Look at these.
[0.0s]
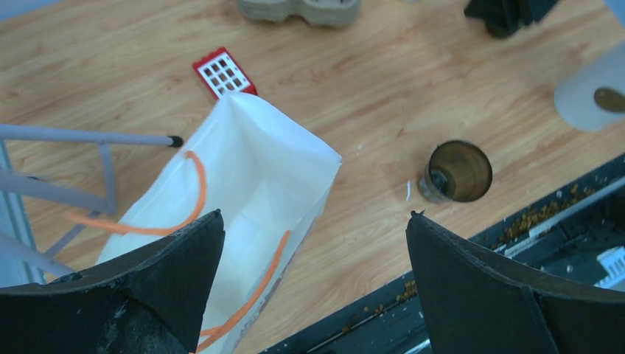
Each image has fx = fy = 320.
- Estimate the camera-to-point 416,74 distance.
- about 57.1 centimetres
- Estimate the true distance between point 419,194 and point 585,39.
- about 46.0 centimetres
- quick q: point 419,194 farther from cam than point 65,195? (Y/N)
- Y
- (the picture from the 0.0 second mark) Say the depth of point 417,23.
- about 59.6 centimetres
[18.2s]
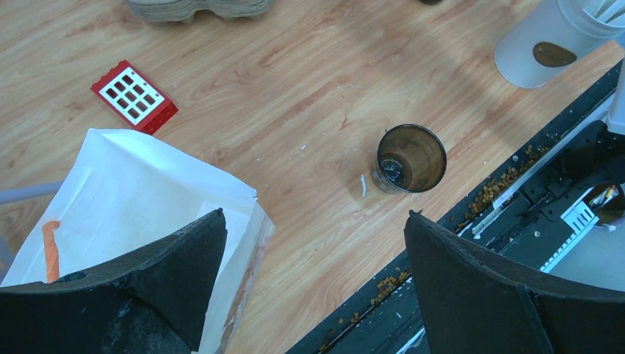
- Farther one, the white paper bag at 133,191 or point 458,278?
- the white paper bag at 133,191
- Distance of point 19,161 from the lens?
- about 44.4 centimetres
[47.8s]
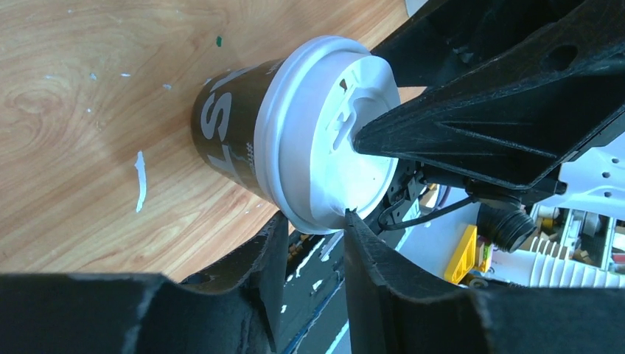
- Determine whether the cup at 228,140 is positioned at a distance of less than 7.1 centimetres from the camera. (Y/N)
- N
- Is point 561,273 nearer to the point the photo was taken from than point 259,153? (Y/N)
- N
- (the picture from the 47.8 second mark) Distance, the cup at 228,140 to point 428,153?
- about 9.3 centimetres
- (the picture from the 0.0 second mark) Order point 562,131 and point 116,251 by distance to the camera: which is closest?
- point 116,251
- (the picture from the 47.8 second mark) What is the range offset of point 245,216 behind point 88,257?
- about 7.0 centimetres
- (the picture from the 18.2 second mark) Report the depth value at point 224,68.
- about 49.9 centimetres
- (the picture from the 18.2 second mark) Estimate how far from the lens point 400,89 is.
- about 51.9 centimetres
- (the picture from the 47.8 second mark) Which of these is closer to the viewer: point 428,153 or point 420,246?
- point 428,153
